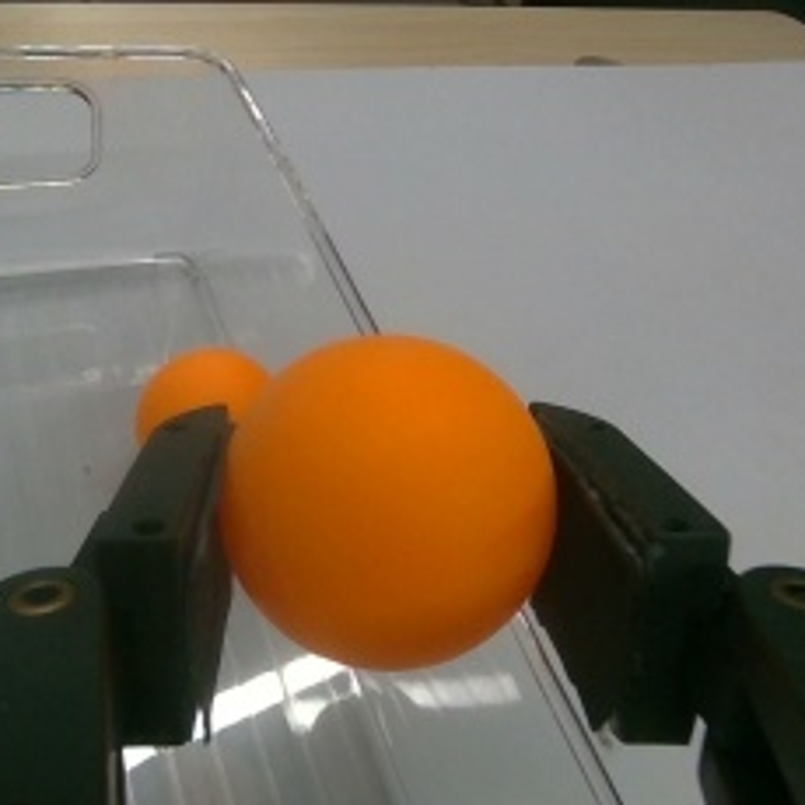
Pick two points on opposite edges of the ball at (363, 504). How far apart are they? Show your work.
True size ≈ 3.4 cm
Edges: (225, 504), (554, 504)
Apparent size = 554 - 225 = 329 px
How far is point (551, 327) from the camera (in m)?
0.291
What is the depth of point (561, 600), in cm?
8.0
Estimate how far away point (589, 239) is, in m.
0.328
